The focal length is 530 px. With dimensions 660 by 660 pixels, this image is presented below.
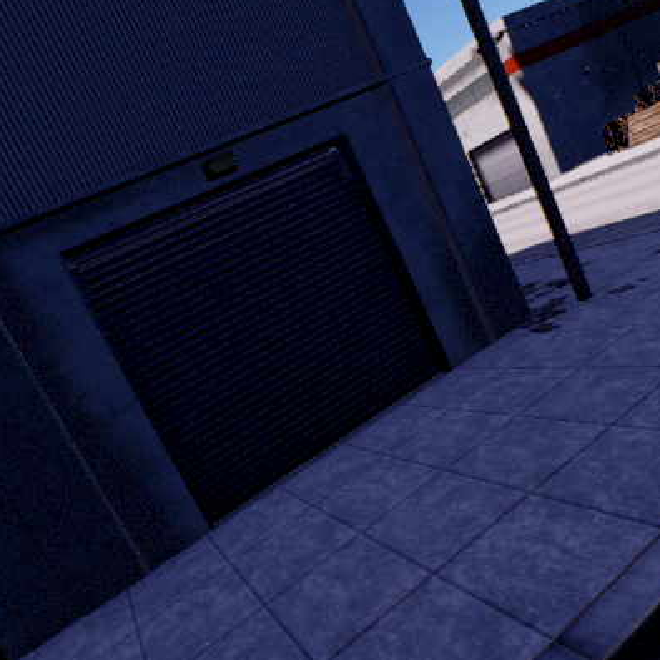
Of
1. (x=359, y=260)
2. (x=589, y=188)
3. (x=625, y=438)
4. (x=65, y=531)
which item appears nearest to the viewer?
(x=625, y=438)

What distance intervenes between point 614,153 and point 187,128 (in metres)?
34.4

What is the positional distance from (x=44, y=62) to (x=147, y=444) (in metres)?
5.34

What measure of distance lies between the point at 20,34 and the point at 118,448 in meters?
5.64

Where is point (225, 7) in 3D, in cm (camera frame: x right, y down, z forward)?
(-162, -484, 829)

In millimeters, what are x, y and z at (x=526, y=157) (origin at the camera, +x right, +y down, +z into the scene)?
(3279, -2891, 9593)

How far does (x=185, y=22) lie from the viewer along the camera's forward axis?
799 centimetres

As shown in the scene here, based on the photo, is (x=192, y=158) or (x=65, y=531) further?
(x=192, y=158)

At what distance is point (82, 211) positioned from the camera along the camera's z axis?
7.11m

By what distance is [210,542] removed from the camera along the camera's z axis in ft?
23.0

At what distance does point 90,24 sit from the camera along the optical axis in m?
7.37

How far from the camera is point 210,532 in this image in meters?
7.33

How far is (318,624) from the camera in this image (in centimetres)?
451

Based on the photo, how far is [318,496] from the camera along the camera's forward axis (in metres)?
6.96

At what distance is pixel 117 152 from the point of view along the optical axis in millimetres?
7390

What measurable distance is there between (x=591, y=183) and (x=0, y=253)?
93.6ft

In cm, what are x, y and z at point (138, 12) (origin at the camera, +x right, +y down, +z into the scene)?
(-275, -449, 769)

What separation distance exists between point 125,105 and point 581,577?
7.70m

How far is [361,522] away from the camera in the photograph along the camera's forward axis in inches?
230

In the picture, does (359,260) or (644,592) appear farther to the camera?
(359,260)

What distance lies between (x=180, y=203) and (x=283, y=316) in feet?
7.73

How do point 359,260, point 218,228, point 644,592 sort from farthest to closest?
point 359,260 > point 218,228 > point 644,592

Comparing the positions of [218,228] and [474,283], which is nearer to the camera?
[218,228]
